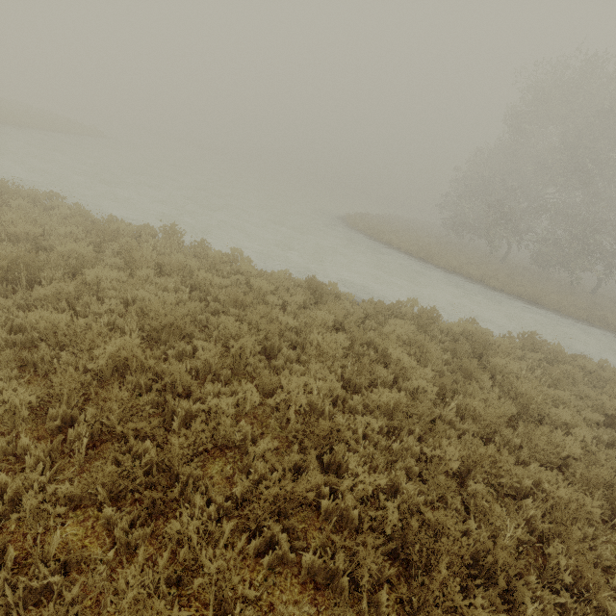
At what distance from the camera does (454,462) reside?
168 inches

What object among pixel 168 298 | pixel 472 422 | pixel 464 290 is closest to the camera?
pixel 472 422

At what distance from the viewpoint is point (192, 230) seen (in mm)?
13125

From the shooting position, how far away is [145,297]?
605 cm

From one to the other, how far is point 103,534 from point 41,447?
109 cm

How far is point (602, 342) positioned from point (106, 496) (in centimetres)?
2064

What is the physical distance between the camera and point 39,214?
26.8ft

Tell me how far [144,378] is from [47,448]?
1318 mm

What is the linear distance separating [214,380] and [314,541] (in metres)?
2.67

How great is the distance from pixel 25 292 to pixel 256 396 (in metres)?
4.76

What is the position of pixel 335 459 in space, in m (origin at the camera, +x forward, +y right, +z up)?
(4.05, 0.36, -1.99)

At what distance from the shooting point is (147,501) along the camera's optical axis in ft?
9.63

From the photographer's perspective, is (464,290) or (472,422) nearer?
(472,422)

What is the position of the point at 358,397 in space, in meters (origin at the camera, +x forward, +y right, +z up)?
(5.34, 0.88, -1.56)

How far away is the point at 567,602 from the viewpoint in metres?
3.36

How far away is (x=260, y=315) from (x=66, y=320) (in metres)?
3.29

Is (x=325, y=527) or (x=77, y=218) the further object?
(x=77, y=218)

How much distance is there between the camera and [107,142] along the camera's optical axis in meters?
30.2

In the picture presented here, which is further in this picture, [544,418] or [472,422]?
[544,418]

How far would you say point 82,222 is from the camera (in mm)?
8430

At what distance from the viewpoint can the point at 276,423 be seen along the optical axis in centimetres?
463

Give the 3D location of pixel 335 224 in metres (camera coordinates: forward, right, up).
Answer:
(24.53, 2.18, 6.63)

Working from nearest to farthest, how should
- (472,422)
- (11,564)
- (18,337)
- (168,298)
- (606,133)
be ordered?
(11,564), (18,337), (472,422), (168,298), (606,133)
